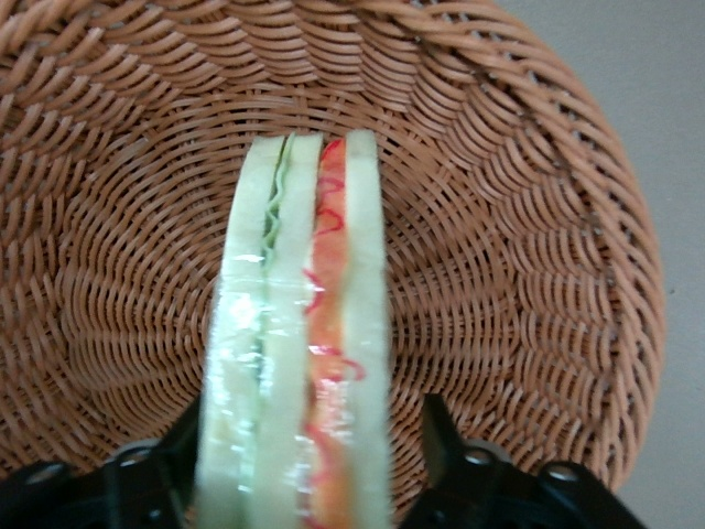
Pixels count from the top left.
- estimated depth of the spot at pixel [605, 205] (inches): 5.3
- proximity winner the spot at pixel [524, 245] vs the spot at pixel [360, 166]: spot at pixel [360, 166]
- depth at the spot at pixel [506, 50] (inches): 4.9
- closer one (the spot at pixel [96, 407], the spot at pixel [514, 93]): spot at pixel [514, 93]
